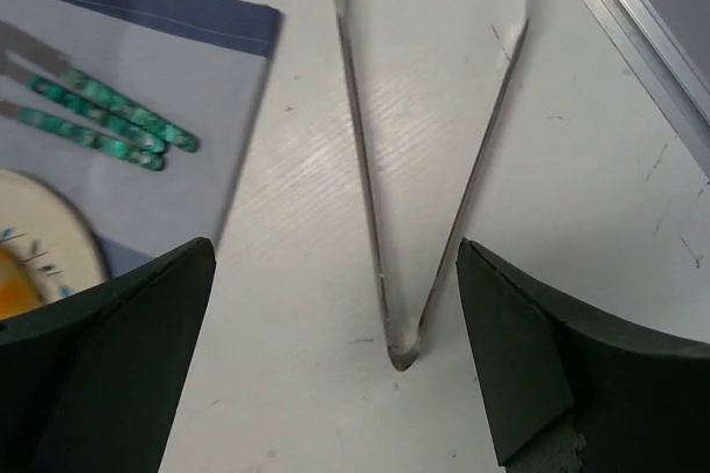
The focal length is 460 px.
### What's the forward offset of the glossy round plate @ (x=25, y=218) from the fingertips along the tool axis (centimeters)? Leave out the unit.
11.8

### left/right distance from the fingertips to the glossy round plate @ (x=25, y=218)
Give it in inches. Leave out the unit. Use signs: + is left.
9.4

